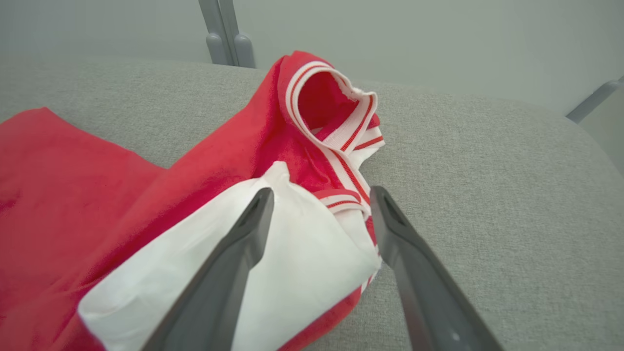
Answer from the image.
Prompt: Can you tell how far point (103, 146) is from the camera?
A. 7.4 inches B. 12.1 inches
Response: A. 7.4 inches

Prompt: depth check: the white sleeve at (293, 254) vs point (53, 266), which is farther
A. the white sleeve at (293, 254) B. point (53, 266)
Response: B. point (53, 266)

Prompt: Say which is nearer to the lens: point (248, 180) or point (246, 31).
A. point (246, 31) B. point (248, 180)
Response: B. point (248, 180)

